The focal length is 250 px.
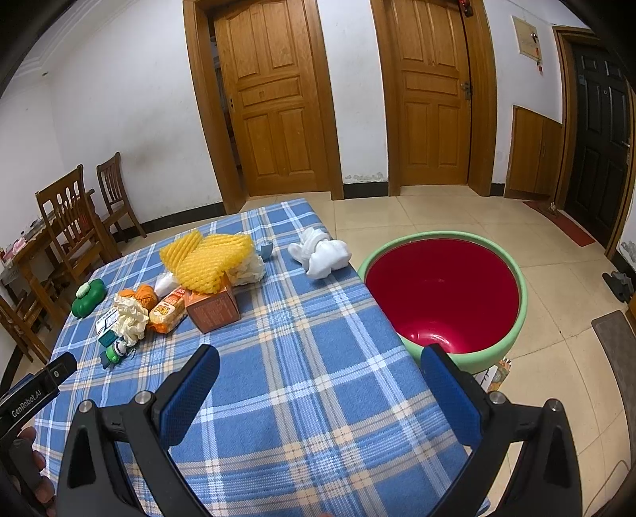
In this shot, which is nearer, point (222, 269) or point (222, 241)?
point (222, 269)

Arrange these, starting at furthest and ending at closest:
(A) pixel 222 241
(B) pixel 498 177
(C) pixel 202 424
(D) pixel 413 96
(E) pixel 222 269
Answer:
(B) pixel 498 177 → (D) pixel 413 96 → (A) pixel 222 241 → (E) pixel 222 269 → (C) pixel 202 424

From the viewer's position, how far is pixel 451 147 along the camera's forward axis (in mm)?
1732

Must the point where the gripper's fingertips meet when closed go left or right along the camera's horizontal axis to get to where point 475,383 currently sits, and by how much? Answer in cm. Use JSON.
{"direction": "right", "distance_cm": 5.7}

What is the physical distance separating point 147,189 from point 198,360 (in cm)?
240.7

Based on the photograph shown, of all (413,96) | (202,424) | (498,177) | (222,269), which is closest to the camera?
(202,424)

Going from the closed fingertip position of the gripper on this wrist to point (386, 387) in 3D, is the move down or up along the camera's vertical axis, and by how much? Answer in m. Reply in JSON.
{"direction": "down", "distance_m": 0.051}

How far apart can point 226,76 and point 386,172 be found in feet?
5.253

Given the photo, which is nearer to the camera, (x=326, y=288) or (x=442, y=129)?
(x=326, y=288)

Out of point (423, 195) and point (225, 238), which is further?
point (423, 195)

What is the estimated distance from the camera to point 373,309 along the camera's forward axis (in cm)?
24.0

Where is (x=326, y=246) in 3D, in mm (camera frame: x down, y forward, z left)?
(-32, 266, -8)

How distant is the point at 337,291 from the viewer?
0.268 m

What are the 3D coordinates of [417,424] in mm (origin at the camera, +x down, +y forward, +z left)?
(108, 144, -72)

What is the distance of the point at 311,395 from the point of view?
179 mm

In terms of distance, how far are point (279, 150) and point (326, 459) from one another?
2.129 metres

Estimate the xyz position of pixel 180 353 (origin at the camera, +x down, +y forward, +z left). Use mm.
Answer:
(84, 225, 151)

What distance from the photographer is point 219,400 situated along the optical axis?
18.1 cm

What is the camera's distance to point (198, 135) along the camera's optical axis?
1498 millimetres

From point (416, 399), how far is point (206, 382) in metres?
0.150

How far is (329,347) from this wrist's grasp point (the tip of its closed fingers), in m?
0.088

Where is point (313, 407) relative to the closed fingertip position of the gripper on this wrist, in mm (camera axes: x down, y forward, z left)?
(65, 41, 5)

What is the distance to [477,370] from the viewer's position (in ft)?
0.689

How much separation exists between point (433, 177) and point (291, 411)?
2.278 meters

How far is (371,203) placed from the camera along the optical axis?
1751 mm

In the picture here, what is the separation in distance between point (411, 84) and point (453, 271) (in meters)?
1.872

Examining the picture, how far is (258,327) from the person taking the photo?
0.242 meters
